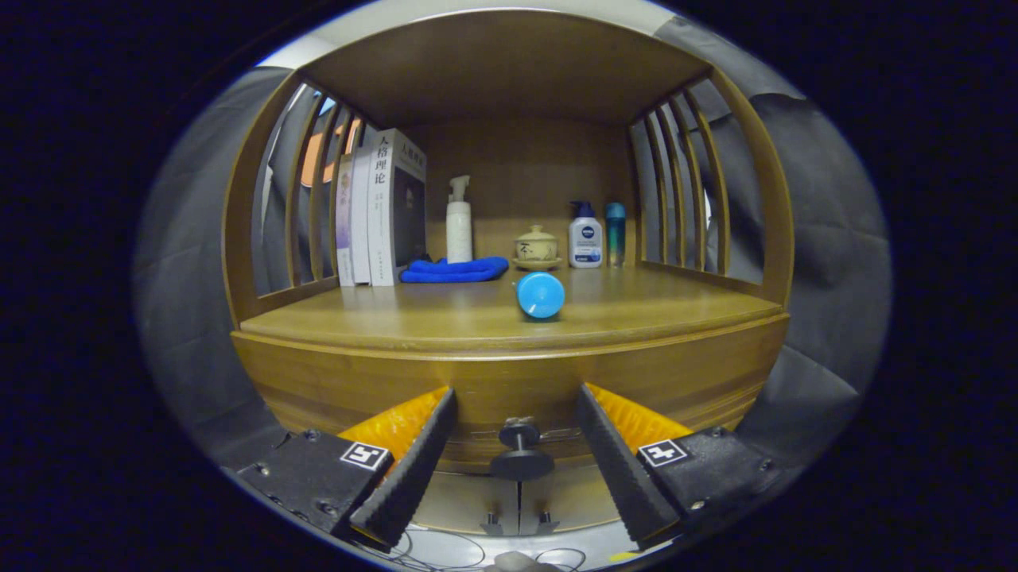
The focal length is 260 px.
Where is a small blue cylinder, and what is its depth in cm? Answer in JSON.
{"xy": [538, 287], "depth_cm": 17.0}
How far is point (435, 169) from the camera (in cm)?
43.5
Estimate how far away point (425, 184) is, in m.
0.439
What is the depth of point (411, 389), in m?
0.134
